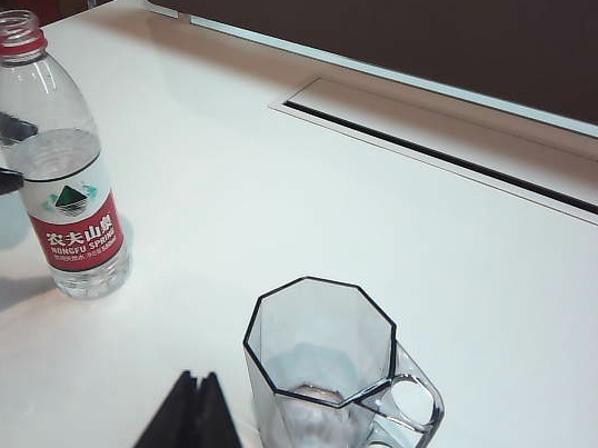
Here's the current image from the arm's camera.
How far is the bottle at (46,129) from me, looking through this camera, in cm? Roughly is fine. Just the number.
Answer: 31
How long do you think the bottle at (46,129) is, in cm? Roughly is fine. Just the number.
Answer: 22
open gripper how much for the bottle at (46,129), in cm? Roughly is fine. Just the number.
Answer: 6
